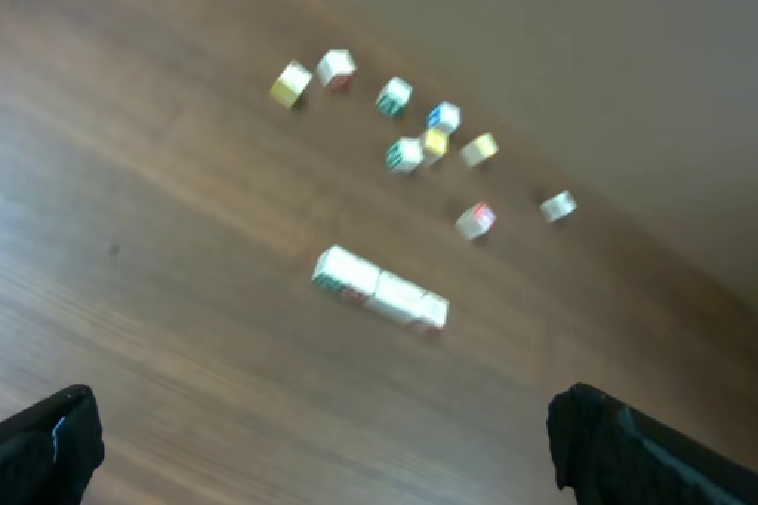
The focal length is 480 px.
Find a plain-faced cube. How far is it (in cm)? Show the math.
Pixel: (338, 67)
Endpoints: (327, 52), (345, 88)
Size in pixels = √((345 − 327)² + (88 − 52)²) = 40 px
True size ≈ 4.8 cm
Distance from the camera = focal length × true size / size in pixels = 480 × 4.8 / 40 = 57.6 cm
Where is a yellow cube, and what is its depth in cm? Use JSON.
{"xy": [433, 136], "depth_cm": 61.8}
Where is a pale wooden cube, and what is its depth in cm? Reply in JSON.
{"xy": [478, 150], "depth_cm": 66.4}
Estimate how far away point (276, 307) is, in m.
0.46
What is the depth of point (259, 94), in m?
0.55
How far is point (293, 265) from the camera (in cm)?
49.0
